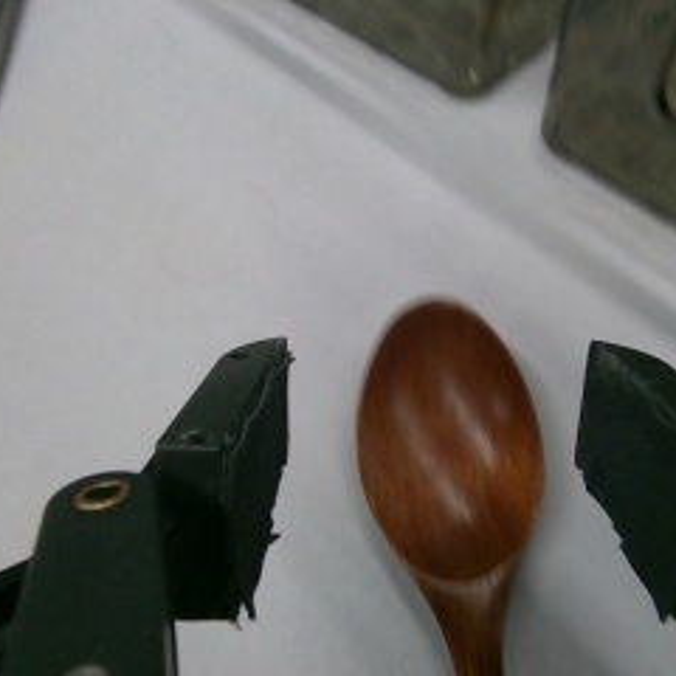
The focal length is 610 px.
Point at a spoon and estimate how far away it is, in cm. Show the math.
Location: (452, 457)
Edge pixels: (364, 488), (542, 488)
Size in the image = 542 - 364 = 178 px
Real size: about 3.8 cm
Distance = focal length * real size / size in the image = 610 * 3.8 / 178 = 13.0 cm
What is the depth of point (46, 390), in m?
0.17
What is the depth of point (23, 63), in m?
0.25
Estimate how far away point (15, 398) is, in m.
0.17
